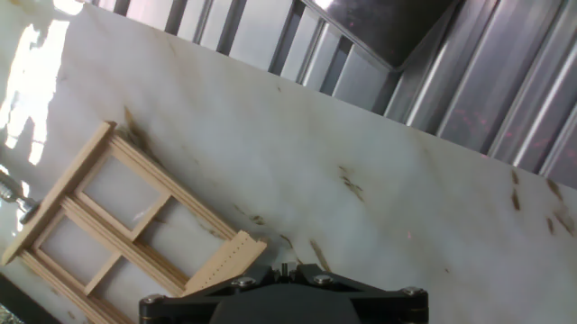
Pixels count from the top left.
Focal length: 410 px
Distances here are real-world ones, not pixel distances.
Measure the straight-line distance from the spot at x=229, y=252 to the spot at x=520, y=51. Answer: roughly 9.8 inches
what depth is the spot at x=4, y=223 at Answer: roughly 13.4 inches
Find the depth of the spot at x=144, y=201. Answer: roughly 12.6 inches
